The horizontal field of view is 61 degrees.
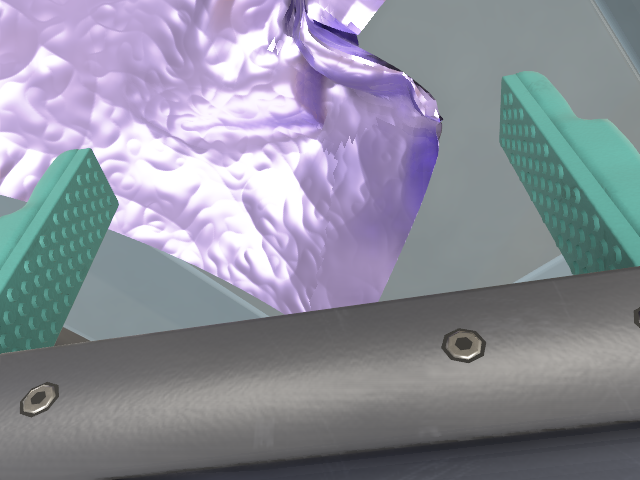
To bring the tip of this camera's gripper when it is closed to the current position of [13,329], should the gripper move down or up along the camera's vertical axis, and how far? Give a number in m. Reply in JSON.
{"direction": "down", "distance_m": 0.044}

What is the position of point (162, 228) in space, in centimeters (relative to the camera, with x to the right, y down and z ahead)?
(-9.0, -0.7, 30.8)

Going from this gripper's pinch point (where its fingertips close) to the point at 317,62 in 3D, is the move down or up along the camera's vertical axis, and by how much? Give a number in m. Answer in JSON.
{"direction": "up", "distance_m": 0.050}

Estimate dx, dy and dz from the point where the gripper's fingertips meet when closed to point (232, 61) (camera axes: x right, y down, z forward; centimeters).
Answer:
(-3.6, -6.0, 11.2)

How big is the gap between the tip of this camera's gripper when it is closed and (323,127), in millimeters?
147

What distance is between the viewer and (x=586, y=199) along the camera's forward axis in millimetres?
97

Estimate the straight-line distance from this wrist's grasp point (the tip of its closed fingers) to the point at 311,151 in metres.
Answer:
0.15

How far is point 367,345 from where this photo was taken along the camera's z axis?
62 millimetres

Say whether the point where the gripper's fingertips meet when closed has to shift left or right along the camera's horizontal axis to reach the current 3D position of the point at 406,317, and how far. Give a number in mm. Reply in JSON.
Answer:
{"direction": "right", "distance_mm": 17}

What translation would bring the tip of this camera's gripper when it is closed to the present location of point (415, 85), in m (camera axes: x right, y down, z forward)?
(0.049, -0.042, 0.091)

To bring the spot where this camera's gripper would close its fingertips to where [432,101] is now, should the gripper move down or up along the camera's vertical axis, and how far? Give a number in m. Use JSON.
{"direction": "up", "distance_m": 0.037}

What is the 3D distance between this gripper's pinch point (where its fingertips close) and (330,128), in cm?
14.6

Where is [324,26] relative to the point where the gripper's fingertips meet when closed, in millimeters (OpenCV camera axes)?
(9, -74, 105)

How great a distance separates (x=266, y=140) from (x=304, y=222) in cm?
4.9

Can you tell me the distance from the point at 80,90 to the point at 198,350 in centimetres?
25.1

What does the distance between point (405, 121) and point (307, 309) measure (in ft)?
0.38

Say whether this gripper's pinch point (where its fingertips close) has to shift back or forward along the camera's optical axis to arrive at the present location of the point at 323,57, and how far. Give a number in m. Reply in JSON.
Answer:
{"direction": "forward", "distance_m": 0.080}

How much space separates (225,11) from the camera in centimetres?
25.2

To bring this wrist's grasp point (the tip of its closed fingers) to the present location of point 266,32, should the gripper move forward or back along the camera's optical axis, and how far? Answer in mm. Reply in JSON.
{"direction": "forward", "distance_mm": 109}

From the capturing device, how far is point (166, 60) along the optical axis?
26.7 cm
